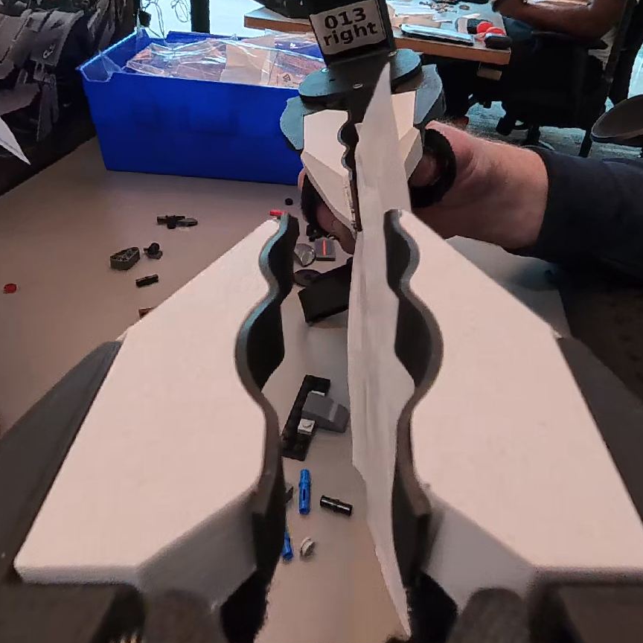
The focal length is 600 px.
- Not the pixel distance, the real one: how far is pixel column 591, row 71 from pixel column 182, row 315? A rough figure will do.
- 221 centimeters.
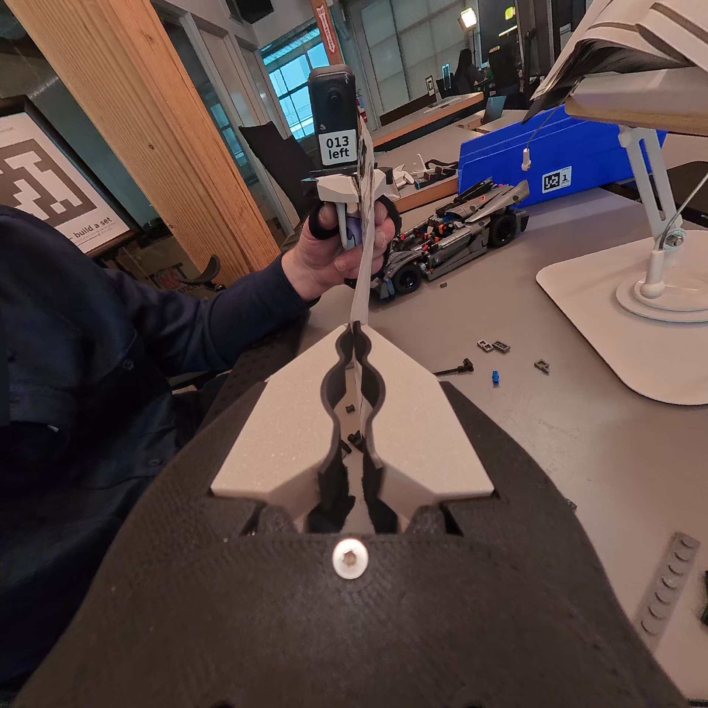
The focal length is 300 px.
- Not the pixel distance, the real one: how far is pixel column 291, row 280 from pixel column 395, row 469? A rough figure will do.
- 36 centimeters.
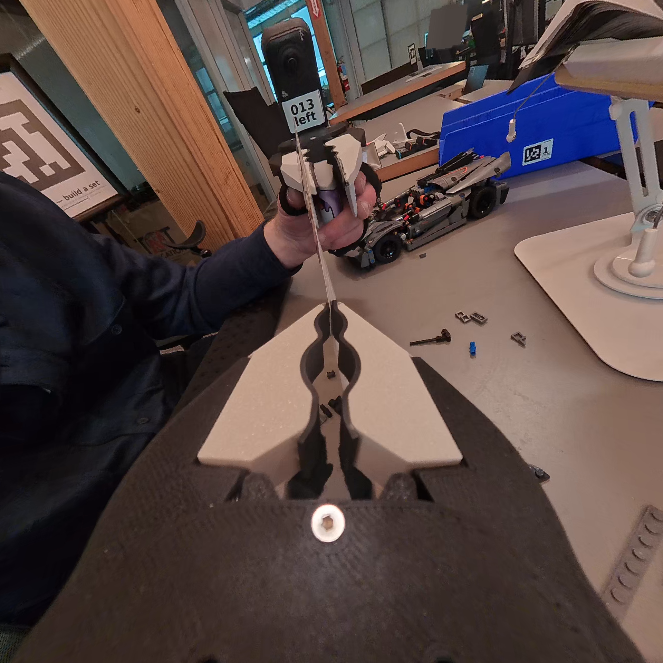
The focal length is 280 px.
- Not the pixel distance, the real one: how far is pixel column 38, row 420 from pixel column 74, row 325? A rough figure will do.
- 10 centimeters.
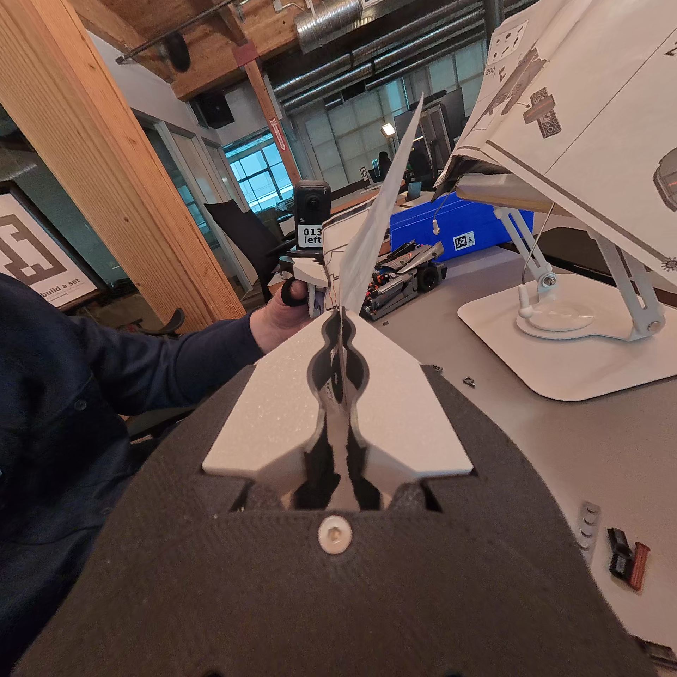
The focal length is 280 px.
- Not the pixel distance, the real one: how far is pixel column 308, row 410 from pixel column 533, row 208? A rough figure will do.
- 26 centimeters.
